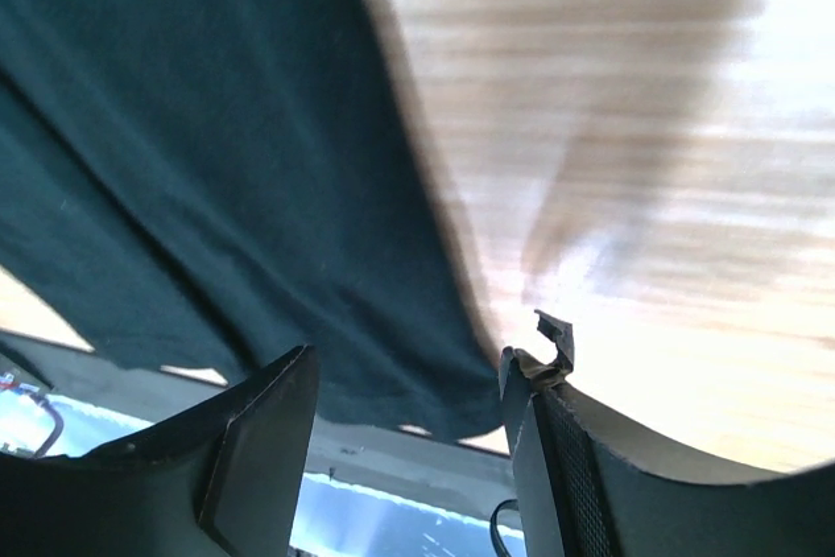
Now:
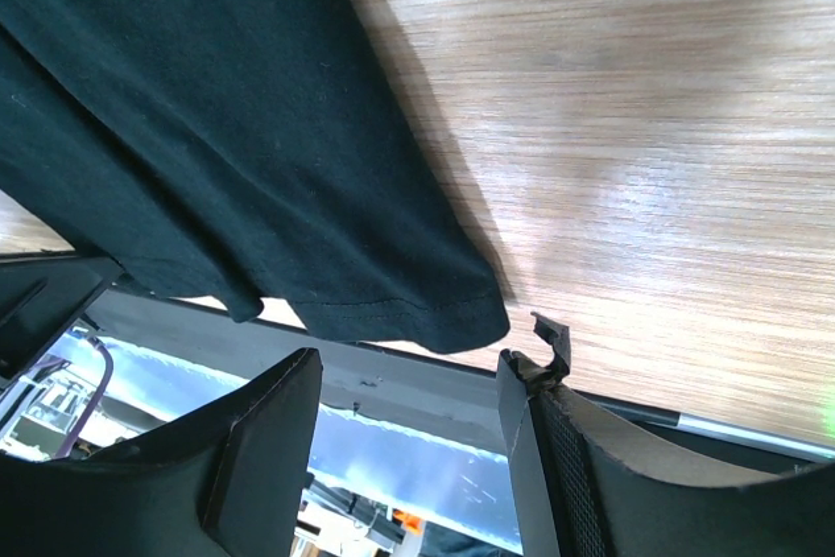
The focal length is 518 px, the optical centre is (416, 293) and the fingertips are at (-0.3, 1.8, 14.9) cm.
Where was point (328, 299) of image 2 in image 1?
[343, 390]
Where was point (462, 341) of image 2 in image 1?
[465, 430]
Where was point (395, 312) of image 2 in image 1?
[406, 403]
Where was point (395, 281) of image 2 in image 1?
[411, 379]
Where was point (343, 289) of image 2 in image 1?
[360, 382]
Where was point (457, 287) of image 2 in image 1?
[467, 387]
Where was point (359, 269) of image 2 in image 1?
[378, 366]
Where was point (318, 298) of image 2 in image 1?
[334, 389]
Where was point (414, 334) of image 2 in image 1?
[422, 423]
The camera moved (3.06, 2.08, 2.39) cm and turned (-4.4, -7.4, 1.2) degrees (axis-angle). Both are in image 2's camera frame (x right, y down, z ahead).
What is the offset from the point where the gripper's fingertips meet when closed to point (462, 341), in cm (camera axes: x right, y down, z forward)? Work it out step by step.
Same point in image 1: (465, 430)
Lens distortion: small
Without the rotation = (465, 430) rotated by (4.4, 7.4, -1.2) degrees = (535, 389)
Disparity in x = 535 − 462 = 73 px
Pixels from centre = 535 − 416 = 119 px
Depth = (focal length × move right − pixels from centre × move ahead) / disparity = (518 × 3.06 − 119 × 2.39) / 73 = (1585.08 − 284.41) / 73 = 1300.67 / 73 = 17.8 cm
Right of the camera = (x − centre x) × depth / focal length = (462 − 416) × 17.8 / 518 = 1.6 cm
Down from the camera = (y − centre y) × depth / focal length = (341 − 293) × 17.8 / 518 = 1.6 cm
From the fingertips = (right, down, depth) − fingertips = (1.6, 1.6, 17.8) − (-0.3, 1.8, 14.9) = (1.9, -0.2, 2.9) cm
Between the fingers? no
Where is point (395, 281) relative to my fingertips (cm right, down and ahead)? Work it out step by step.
Same point in image 1: (411, 379)
Lens distortion: small
Without the rotation = (411, 379) rotated by (4.4, 7.4, -1.2) degrees = (479, 338)
Disparity in x = 479 − 395 = 84 px
Pixels from centre = 479 − 416 = 63 px
Depth = (focal length × move right − pixels from centre × move ahead) / disparity = (518 × 3.06 − 63 × 2.39) / 84 = (1585.08 − 150.57) / 84 = 1434.51 / 84 = 17.1 cm
Right of the camera = (x − centre x) × depth / focal length = (395 − 416) × 17.1 / 518 = -0.7 cm
Down from the camera = (y − centre y) × depth / focal length = (281 − 293) × 17.1 / 518 = -0.4 cm
From the fingertips = (right, down, depth) − fingertips = (-0.7, -0.4, 17.1) − (-0.3, 1.8, 14.9) = (-0.4, -2.2, 2.2) cm
Between the fingers? no
